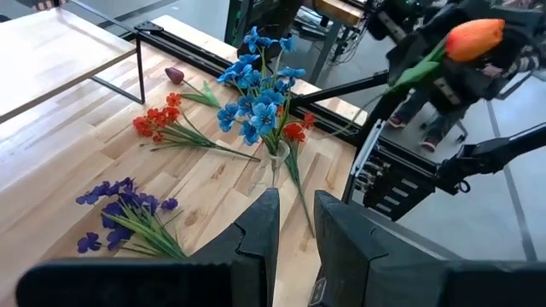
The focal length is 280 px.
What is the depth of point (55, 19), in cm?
53.9
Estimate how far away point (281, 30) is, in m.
0.636
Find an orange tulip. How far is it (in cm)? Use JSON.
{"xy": [474, 37], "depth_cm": 33.6}
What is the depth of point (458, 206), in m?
1.999
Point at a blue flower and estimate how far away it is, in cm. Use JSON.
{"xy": [264, 118], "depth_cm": 31.0}
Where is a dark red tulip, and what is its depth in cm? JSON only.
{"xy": [175, 75], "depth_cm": 72.0}
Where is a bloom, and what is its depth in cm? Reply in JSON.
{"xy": [247, 130], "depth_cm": 33.7}
